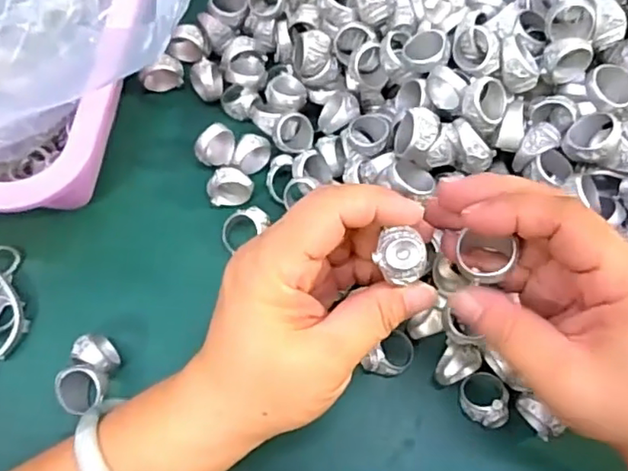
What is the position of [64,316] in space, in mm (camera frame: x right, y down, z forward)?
(-138, 46, 343)

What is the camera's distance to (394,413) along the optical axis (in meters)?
0.318

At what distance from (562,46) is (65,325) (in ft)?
1.002

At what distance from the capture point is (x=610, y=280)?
0.690 feet

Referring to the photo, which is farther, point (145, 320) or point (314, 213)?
point (145, 320)

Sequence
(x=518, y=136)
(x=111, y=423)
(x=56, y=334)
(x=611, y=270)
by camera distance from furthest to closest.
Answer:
(x=56, y=334)
(x=518, y=136)
(x=111, y=423)
(x=611, y=270)

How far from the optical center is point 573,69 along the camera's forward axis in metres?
0.308

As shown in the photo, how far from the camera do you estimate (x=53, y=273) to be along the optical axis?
1.152 ft

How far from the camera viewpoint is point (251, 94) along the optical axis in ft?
1.222

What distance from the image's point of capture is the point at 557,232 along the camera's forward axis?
21.5 cm

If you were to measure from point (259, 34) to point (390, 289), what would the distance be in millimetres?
220

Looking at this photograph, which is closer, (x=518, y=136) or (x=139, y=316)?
(x=518, y=136)

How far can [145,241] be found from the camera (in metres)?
0.358

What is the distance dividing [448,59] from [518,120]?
51 millimetres

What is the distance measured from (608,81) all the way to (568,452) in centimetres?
19.4

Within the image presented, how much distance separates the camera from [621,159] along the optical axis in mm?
292

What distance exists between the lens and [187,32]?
0.385 m

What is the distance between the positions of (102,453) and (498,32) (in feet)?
0.893

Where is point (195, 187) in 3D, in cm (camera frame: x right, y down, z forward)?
(-7.1, -2.9, 36.9)

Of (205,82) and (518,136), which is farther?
(205,82)

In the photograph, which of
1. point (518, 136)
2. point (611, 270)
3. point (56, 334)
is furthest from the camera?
point (56, 334)

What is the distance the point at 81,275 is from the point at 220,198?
0.090 metres

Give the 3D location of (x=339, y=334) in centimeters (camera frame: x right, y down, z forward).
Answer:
(1.1, 3.9, 23.4)
